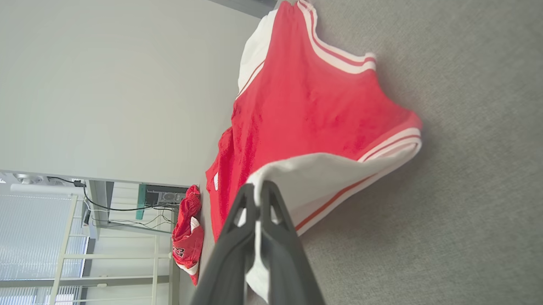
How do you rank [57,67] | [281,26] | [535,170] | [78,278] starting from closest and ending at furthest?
[535,170] → [281,26] → [57,67] → [78,278]

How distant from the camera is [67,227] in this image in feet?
5.722

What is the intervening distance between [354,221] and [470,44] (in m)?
0.148

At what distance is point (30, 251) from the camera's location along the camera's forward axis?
163.4cm

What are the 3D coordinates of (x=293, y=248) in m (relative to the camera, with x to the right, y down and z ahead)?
(0.006, 0.025, 0.073)

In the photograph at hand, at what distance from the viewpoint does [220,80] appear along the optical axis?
852 millimetres

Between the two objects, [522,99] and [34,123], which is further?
[34,123]

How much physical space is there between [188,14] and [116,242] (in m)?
1.812

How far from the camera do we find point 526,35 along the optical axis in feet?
0.441

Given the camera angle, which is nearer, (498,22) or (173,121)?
(498,22)

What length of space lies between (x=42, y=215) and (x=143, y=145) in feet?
4.558

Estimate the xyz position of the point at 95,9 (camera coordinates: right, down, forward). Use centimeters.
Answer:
(-42.0, -34.2, 59.6)

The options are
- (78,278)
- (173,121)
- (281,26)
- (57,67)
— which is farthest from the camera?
(78,278)

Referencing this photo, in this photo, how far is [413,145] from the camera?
0.575 feet

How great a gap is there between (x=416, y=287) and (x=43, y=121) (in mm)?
1019

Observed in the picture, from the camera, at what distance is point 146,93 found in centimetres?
81.7

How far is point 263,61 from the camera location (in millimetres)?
367

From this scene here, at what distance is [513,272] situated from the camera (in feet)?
0.478

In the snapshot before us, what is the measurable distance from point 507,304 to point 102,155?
3.636 feet

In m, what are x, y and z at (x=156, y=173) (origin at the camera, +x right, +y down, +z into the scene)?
(-0.491, 0.091, 1.118)

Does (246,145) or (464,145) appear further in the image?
(246,145)

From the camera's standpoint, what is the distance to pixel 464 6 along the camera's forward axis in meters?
0.159

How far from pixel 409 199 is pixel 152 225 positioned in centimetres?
163.8
